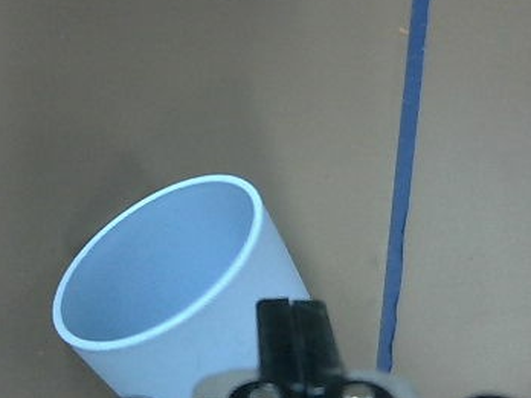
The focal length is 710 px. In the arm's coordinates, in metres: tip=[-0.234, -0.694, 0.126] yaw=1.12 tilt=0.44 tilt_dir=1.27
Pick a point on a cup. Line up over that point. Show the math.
Cup: at (156, 301)
Where the gripper would land: (172, 254)
Error right in the image ≈ -0.006 m
Error up in the image ≈ -0.015 m
Image right, in the arm's axes = (cos(yaw), sin(yaw)) = (cos(1.12), sin(1.12)) = (0.436, 0.900)
Image up, in the arm's axes = (-sin(yaw), cos(yaw)) = (-0.900, 0.436)
Move = error right × image right + error up × image up = -0.006 × (0.436, 0.900) + (-0.015) × (-0.900, 0.436) = (0.011, -0.012) m
Target = tip + move = (-0.234, -0.694) + (0.011, -0.012) = (-0.223, -0.706) m
Length of the move = √(0.011² + (-0.012)²) = 0.016 m
Lined up to begin with (within 0.02 m)? 0.016 < 0.02, so yes
